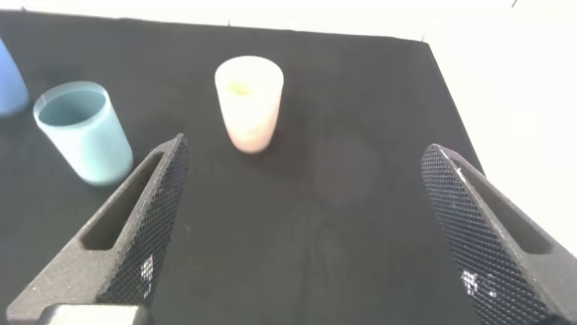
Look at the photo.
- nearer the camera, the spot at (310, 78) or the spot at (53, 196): The spot at (53, 196)
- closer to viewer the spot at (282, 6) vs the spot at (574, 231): The spot at (574, 231)
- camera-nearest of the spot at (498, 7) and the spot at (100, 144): The spot at (100, 144)
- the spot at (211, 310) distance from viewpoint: 31 centimeters
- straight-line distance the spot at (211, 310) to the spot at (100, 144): 21 centimeters
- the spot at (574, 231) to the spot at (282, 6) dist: 60 centimeters
